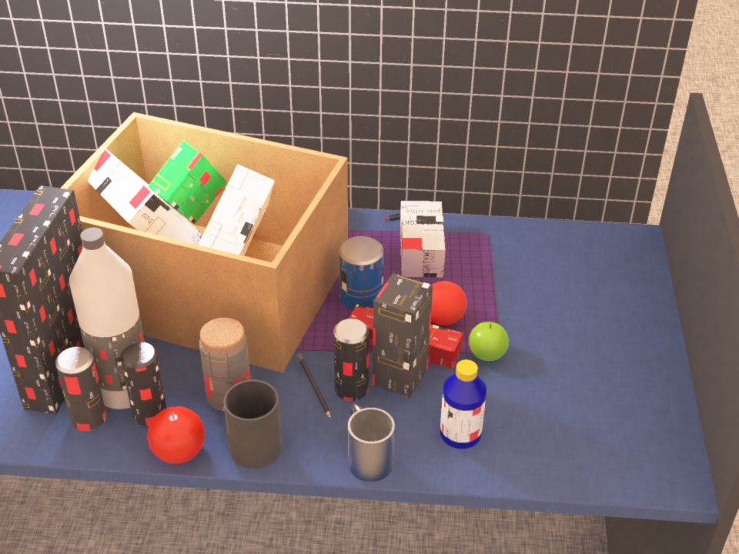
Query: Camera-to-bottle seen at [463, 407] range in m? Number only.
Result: 1.53
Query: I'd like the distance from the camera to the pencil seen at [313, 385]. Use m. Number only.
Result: 1.68
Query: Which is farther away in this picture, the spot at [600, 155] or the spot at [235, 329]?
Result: spot at [600, 155]
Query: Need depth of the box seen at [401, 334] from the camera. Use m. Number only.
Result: 1.58
